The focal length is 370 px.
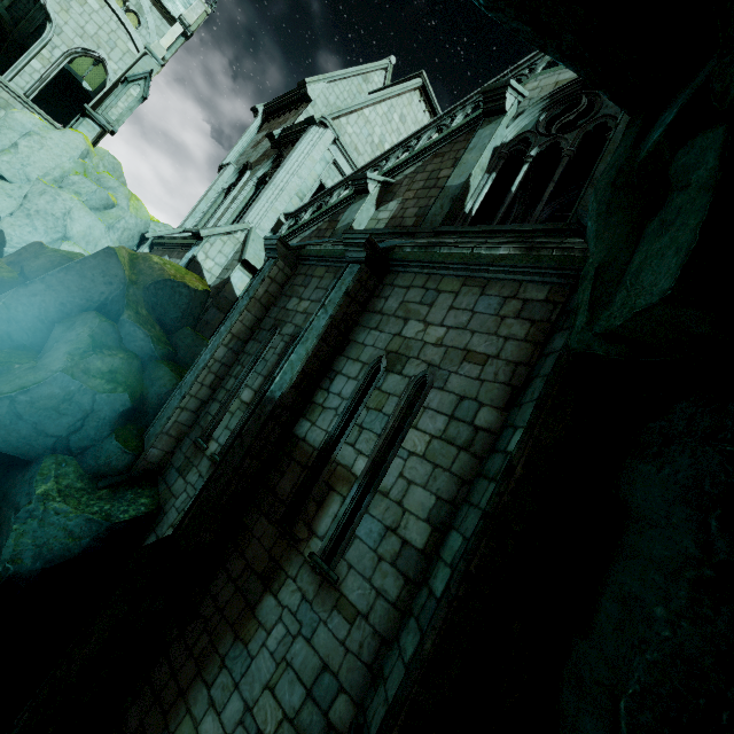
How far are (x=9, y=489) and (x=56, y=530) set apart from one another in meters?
1.58

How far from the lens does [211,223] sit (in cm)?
1652

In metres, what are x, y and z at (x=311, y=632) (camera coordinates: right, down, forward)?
(-0.70, 3.32, 4.59)

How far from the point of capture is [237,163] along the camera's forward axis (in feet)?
63.7

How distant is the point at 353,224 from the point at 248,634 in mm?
9385

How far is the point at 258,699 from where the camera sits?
447 cm

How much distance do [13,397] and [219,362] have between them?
366 cm

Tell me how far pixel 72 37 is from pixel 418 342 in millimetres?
26376

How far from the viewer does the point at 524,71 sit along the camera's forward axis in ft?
32.2

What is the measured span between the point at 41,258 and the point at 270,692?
10670 mm

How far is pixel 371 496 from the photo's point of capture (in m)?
5.05

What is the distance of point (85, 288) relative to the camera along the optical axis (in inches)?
338

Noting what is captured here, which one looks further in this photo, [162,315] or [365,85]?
[365,85]

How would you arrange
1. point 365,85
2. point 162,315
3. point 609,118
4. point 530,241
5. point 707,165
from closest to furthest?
point 707,165 → point 530,241 → point 609,118 → point 162,315 → point 365,85

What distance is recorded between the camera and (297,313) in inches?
328

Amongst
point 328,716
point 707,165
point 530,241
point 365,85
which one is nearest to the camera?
point 707,165

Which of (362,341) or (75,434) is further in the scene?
(75,434)

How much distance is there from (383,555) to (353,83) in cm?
2212

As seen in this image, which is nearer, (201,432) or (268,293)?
(201,432)

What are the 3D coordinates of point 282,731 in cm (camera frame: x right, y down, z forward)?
(-95, 410, 414)

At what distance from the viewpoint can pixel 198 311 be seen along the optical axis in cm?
1085

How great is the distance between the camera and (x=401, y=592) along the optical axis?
4234mm

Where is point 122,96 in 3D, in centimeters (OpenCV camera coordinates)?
(-1145, -1263, 1716)
